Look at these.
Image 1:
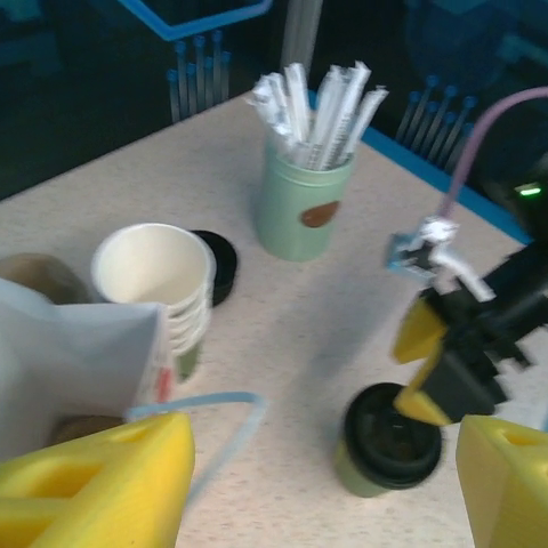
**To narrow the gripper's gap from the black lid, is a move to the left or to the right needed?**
Right.

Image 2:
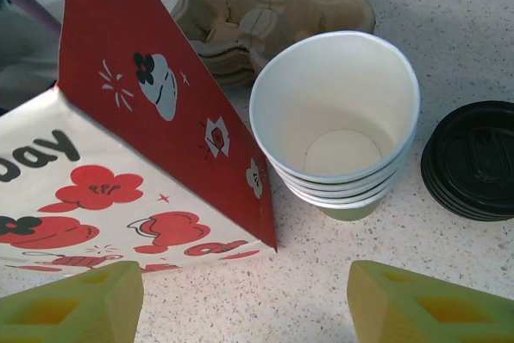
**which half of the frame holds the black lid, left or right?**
Right.

